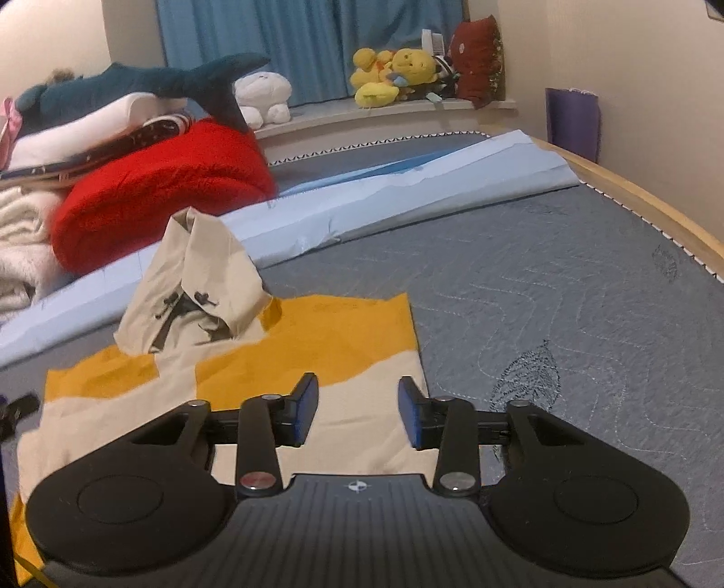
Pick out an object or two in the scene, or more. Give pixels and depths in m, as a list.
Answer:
- light blue sheet [407, 190]: 0.695 m
- hood [198, 281]: 0.455 m

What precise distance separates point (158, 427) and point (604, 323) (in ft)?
1.572

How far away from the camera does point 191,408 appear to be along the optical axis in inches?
3.38

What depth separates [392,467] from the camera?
0.860ft

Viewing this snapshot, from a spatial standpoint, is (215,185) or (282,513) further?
(215,185)

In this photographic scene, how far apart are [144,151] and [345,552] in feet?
2.783

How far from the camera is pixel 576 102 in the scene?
853 millimetres

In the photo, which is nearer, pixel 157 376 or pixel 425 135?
pixel 157 376

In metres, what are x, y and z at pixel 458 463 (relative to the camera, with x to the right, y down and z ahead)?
(0.021, 0.034, 0.063)

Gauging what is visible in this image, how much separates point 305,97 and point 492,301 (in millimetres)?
1645

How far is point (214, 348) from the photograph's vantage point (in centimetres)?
38.6

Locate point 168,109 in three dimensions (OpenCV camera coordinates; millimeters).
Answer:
(-523, -530, 701)

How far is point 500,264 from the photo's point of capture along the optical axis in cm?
49.9

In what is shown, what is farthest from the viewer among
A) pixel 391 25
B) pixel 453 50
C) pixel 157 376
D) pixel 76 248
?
pixel 391 25

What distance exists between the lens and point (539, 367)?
337mm

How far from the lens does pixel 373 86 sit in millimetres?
1072

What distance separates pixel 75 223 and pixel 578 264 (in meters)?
1.024

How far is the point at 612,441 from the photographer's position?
0.799 feet
